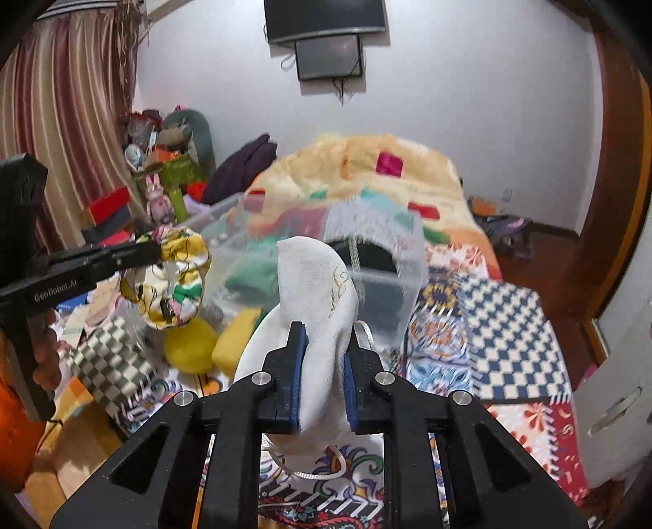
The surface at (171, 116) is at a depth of 147.1 cm.
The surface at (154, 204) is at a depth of 102.1 cm.
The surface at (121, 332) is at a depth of 21.9 cm.
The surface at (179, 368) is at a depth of 17.3 cm.
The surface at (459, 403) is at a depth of 6.1 cm.
